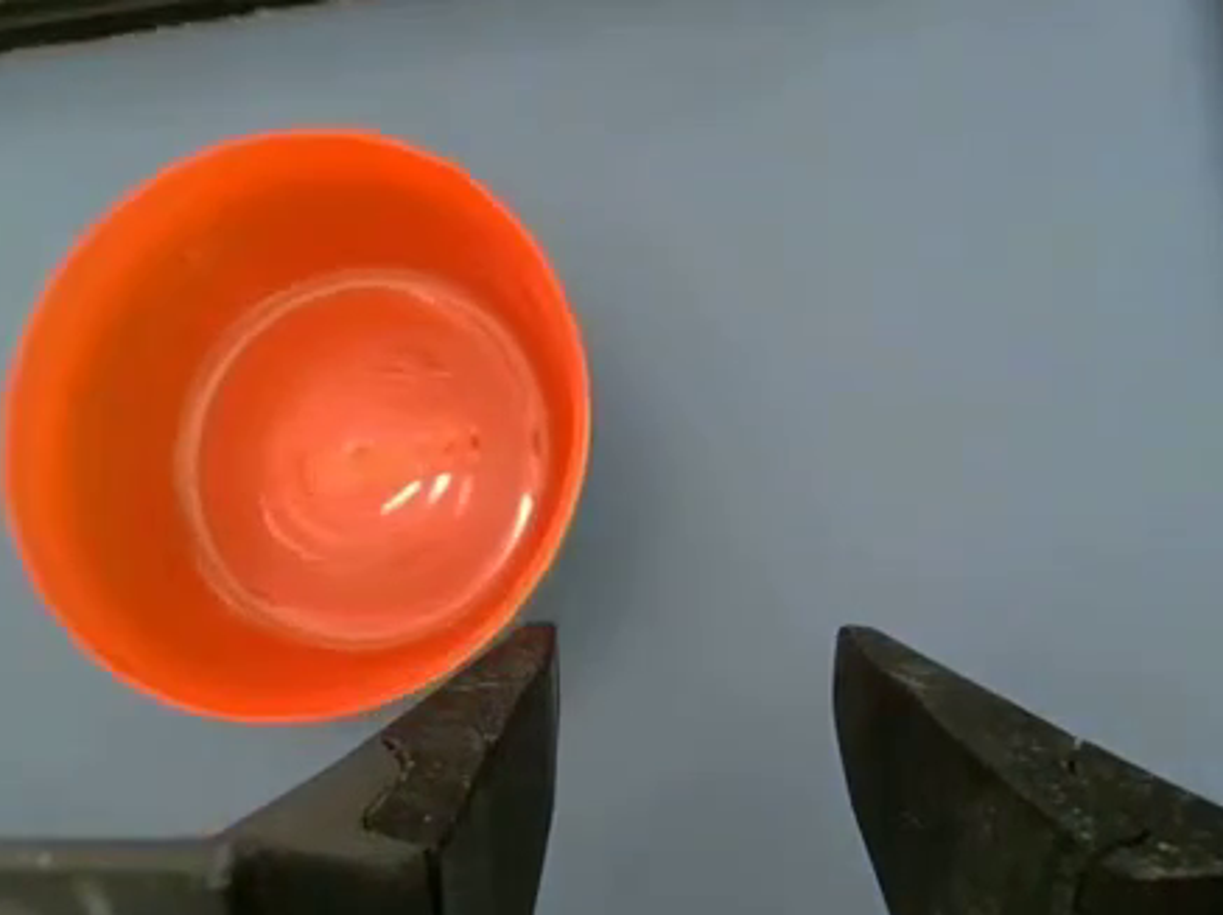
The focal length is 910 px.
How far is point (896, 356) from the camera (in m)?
0.227
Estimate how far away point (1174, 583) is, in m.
0.212
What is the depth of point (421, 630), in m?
0.195
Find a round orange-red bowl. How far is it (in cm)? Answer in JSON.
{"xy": [298, 404], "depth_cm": 21.2}
